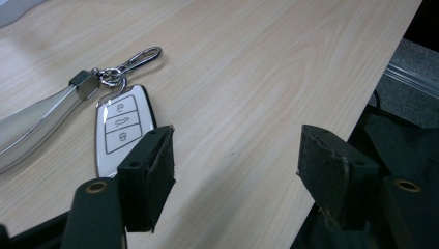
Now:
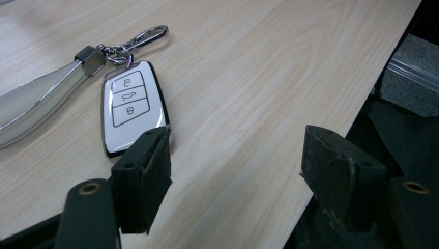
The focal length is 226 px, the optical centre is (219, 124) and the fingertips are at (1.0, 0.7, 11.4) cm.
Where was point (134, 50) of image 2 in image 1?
[128, 73]
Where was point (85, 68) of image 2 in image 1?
[80, 93]
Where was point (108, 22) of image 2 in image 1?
[103, 44]
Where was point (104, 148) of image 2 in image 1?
[96, 174]
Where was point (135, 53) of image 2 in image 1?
[129, 75]
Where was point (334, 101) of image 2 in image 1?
[327, 120]
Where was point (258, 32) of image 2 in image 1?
[251, 52]
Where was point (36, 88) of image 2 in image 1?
[33, 113]
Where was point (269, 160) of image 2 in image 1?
[261, 184]
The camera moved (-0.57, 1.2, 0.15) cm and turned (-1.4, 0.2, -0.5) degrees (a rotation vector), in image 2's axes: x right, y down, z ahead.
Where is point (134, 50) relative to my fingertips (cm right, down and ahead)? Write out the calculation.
Same point in image 1: (128, 73)
Lens distortion: small
With the camera's turn undone = (128, 73) rotated by (1.4, -0.2, 0.5) degrees = (127, 66)
Parallax in y = 66 − 50 = 16 px
Pixels from centre = 66 − 124 = -58 px
Depth = (focal length × move down − pixels from centre × move ahead) / parallax = (226 × 1.2 − (-58) × 0.15) / 16 = (271.2 − (-8.7)) / 16 = 279.9 / 16 = 17.5 cm
Right of the camera = (x − centre x) × depth / focal length = (134 − 219) × 17.5 / 226 = -6.6 cm
Down from the camera = (y − centre y) × depth / focal length = (50 − 124) × 17.5 / 226 = -5.7 cm
From the fingertips = (right, down, depth) − fingertips = (-6.6, -5.7, 17.5) − (1.0, 0.7, 11.4) = (-7.6, -6.4, 6.1) cm
Between the fingers? no
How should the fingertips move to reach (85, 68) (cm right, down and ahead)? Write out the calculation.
Same point in image 1: (80, 93)
Lens distortion: small
With the camera's turn undone = (80, 93) rotated by (1.4, -0.2, 0.5) degrees = (79, 86)
Parallax in y = 86 − 68 = 18 px
Pixels from centre = 86 − 124 = -38 px
Depth = (focal length × move down − pixels from centre × move ahead) / parallax = (226 × 1.2 − (-38) × 0.15) / 18 = (271.2 − (-5.7)) / 18 = 276.9 / 18 = 15.4 cm
Right of the camera ≈ -9.3 cm
Down from the camera ≈ -3.8 cm
From the fingertips = (right, down, depth) − fingertips = (-9.3, -3.8, 15.4) − (1.0, 0.7, 11.4) = (-10.3, -4.5, 4.0) cm
Between the fingers? no
